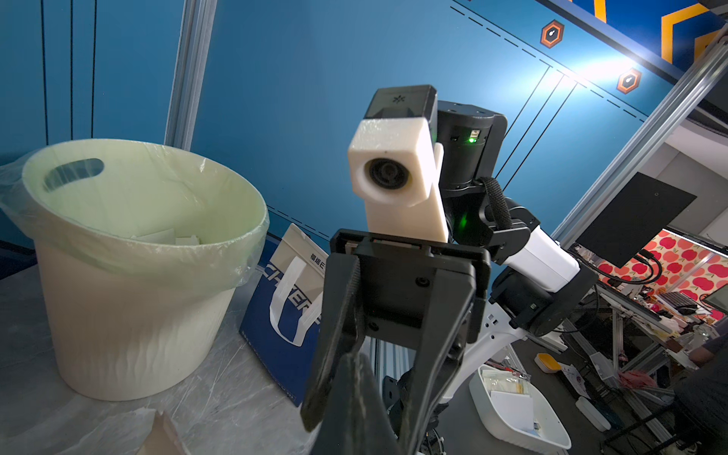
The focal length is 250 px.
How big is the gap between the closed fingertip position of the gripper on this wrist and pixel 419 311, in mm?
81

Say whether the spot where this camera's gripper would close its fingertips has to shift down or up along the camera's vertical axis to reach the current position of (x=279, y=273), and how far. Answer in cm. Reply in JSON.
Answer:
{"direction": "down", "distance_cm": 3.9}

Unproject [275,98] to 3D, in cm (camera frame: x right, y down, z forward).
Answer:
(-20.5, -29.8, 64.7)

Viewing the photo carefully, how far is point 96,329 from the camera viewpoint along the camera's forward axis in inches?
12.14

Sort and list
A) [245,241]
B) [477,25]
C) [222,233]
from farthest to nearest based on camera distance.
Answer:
[477,25] → [222,233] → [245,241]

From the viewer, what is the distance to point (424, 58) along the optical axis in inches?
22.79

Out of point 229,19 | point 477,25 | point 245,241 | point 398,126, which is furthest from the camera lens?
point 229,19

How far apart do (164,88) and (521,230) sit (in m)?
0.785

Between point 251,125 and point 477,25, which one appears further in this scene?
point 251,125

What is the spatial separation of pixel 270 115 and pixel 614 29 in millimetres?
772

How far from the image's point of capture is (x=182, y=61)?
0.615 meters

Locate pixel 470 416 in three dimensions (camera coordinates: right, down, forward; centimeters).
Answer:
(29.6, 46.6, 65.8)

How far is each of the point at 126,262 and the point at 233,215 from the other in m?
0.235

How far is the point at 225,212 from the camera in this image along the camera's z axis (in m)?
0.496

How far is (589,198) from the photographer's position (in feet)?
2.046

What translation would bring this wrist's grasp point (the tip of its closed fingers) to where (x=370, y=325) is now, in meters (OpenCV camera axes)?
(0.010, 0.017, 0.086)

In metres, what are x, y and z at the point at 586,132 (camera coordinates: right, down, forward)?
(0.532, -0.196, 0.589)

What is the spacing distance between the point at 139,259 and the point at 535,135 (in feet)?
2.517

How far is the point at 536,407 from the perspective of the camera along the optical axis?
2.380 ft

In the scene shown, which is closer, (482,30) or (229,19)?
(482,30)

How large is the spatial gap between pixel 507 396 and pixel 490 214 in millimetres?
686

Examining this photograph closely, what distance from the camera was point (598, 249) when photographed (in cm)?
68.7

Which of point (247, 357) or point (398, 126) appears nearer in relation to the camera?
point (398, 126)

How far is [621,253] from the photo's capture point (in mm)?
685

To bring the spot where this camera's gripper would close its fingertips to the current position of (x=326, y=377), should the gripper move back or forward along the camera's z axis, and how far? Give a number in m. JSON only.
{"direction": "forward", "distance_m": 0.025}

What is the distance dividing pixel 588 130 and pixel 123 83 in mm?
1013

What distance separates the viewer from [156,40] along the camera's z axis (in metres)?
0.544
